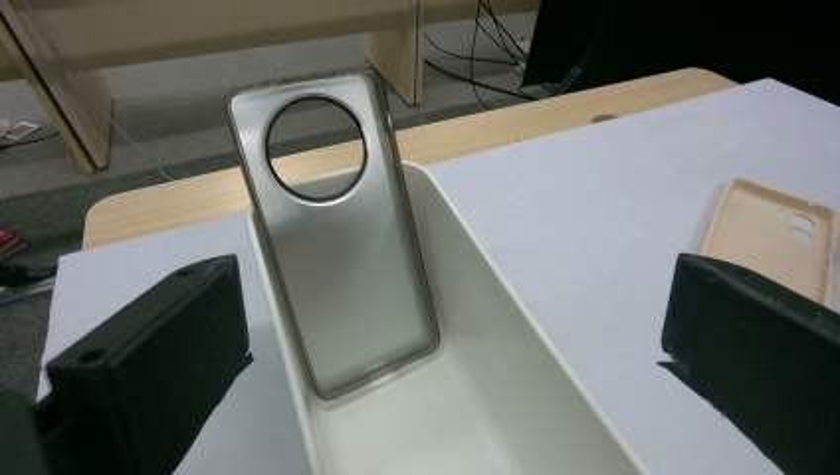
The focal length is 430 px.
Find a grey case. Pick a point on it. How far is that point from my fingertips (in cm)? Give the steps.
Where the fingertips would meet: at (455, 266), depth ≈ 11.4 cm
Grey case: at (337, 238), depth ≈ 22.9 cm
Ahead = object depth - fingertip depth = 22.9 - 11.4 = 11.5 cm
Right of the fingertips ≈ -5.3 cm
Down from the fingertips ≈ -0.7 cm
Straight-line distance = √(ahead² + right² + down²) = √(11.5² + (-5.3)² + (-0.7)²) = 12.7 cm
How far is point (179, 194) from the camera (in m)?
0.403
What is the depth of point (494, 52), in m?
2.064
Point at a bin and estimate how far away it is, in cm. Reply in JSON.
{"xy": [496, 297], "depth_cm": 19.1}
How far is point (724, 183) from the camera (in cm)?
39.9
